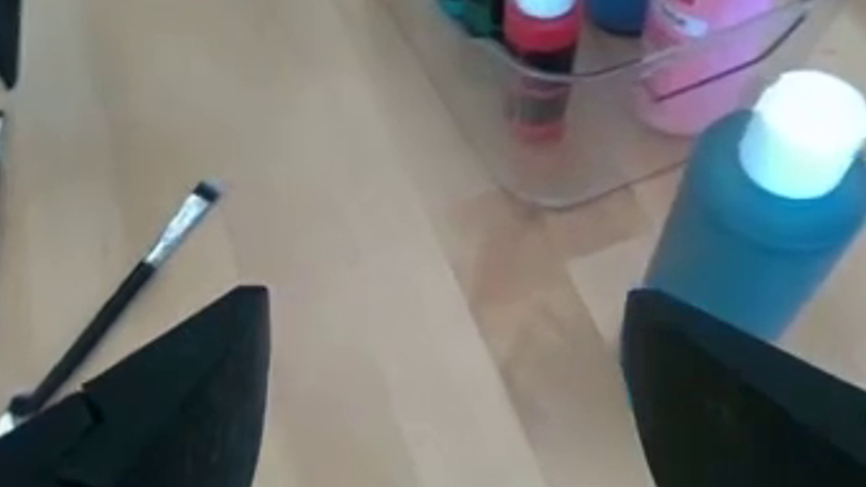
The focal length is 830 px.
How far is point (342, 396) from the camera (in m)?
0.348
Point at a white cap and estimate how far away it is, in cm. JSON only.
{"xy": [808, 126], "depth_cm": 21.0}
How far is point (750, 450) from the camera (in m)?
0.077
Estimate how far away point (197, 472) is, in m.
0.076
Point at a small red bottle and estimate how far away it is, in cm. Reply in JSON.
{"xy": [543, 1], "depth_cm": 34.4}
